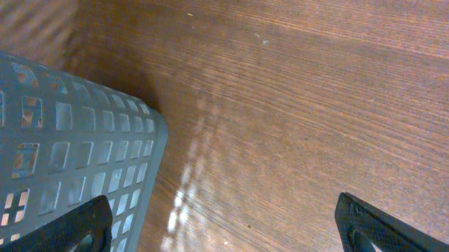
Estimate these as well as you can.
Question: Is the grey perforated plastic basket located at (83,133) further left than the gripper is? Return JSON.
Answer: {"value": true}

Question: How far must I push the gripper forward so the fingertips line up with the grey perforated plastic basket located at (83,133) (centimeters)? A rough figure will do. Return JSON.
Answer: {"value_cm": 10}

